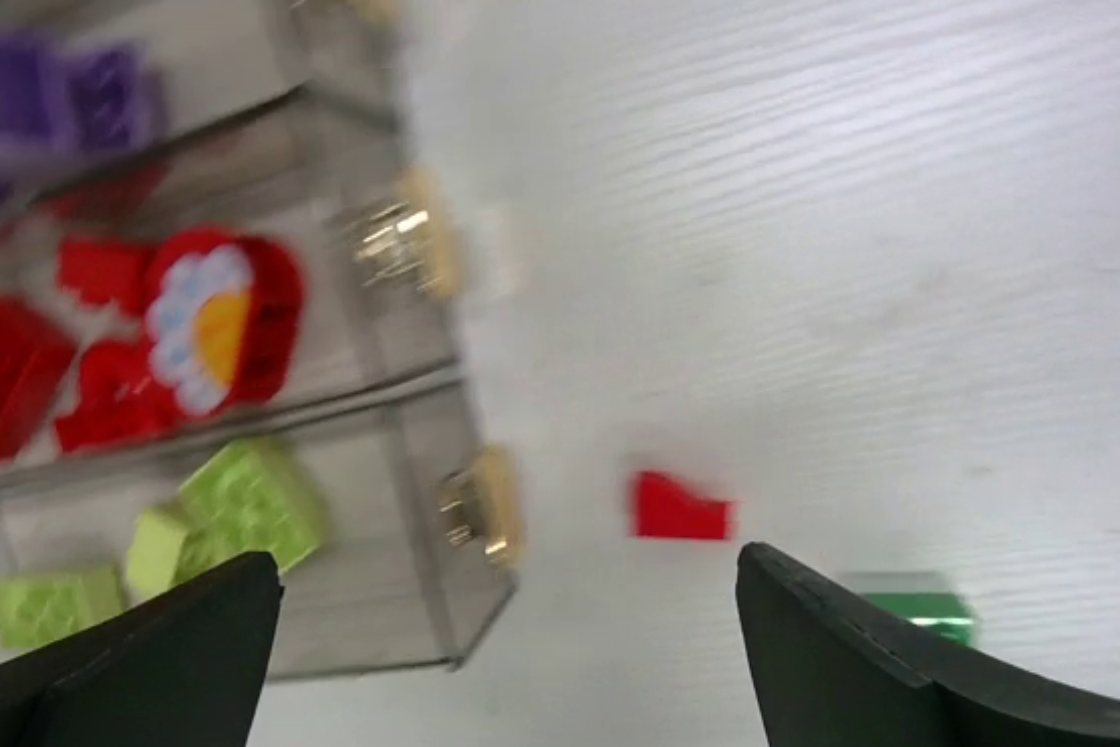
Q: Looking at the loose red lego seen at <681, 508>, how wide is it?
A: Around 1.9 centimetres, I'd say.
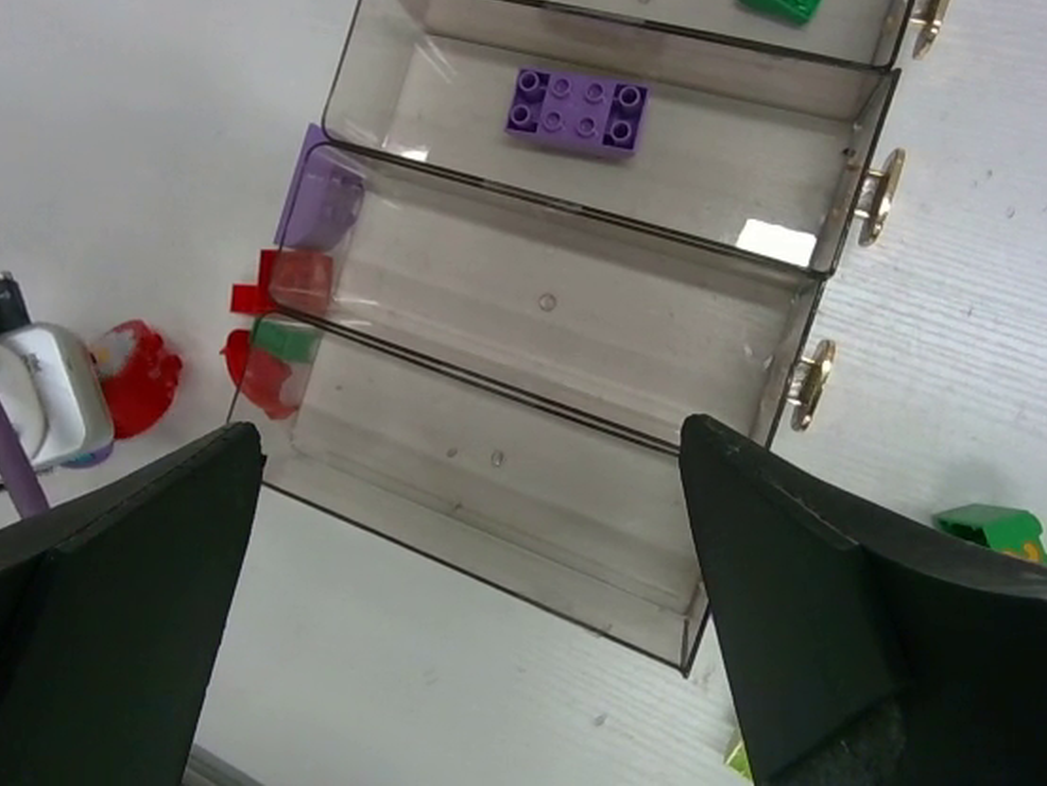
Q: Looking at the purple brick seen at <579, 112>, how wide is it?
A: Around 3.6 centimetres, I'd say.
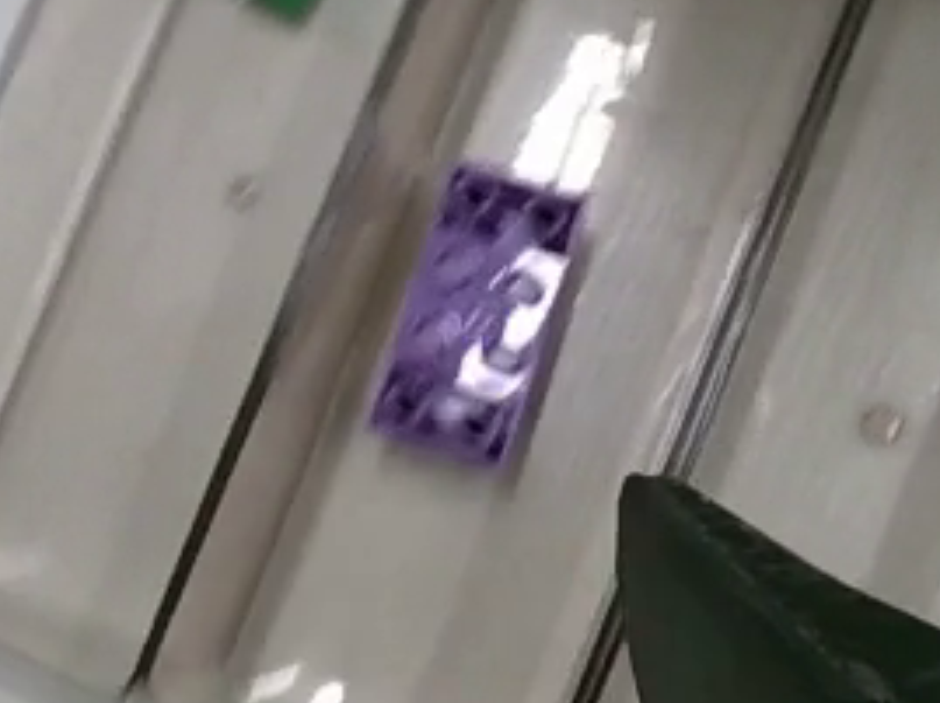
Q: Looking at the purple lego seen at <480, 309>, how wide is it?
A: Around 3.3 centimetres, I'd say.
